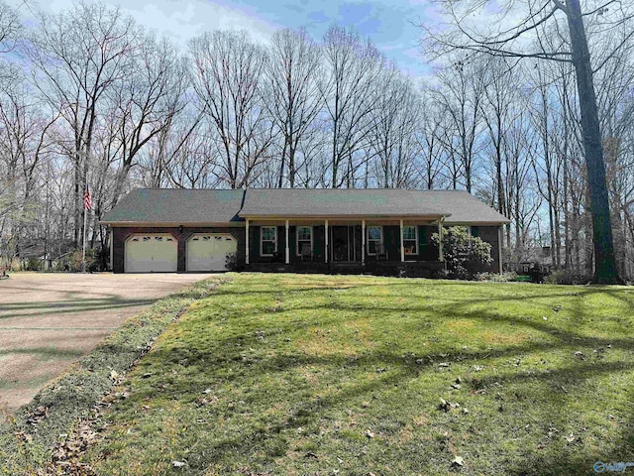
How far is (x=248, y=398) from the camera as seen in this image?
369 cm

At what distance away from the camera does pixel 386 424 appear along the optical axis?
10.8 ft

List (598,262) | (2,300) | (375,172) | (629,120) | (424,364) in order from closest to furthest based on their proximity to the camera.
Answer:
(424,364), (2,300), (598,262), (629,120), (375,172)

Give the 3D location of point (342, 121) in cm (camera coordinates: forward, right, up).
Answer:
(3381, 212, 977)

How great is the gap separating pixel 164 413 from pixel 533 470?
2.85 m

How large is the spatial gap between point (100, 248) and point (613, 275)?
86.8ft

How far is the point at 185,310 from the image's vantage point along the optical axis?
275 inches

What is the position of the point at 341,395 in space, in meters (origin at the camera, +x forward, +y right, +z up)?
(3.76, 0.23, -1.46)

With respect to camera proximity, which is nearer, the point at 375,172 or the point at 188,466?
the point at 188,466

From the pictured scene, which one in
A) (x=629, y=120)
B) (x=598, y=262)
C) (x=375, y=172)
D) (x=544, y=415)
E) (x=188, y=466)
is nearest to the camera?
(x=188, y=466)

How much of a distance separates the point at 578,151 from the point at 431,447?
2747cm

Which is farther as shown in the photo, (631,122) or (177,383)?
(631,122)

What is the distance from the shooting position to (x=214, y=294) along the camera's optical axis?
8.48 m

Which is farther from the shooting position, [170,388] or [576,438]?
[170,388]

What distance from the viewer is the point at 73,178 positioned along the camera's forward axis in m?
27.2

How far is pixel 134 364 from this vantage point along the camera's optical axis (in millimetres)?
4508

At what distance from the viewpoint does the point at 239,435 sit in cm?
312

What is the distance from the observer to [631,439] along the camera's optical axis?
3082mm

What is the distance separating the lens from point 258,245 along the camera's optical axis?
65.9ft

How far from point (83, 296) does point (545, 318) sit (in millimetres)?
8932

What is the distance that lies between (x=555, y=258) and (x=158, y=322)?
28.9 meters

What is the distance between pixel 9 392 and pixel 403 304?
5.44m

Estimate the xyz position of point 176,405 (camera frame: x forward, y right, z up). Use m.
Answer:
(3.56, -1.24, -1.47)
